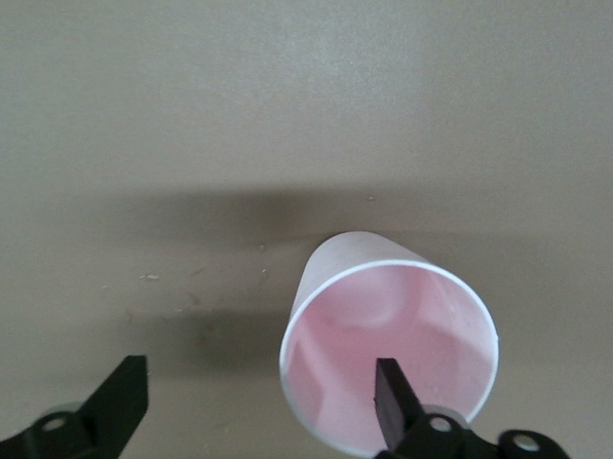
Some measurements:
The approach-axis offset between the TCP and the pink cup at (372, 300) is 5.4cm.
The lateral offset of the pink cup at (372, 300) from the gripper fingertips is 5.6cm right.
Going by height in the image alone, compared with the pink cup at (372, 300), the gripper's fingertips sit lower.
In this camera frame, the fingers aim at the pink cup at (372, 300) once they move up.
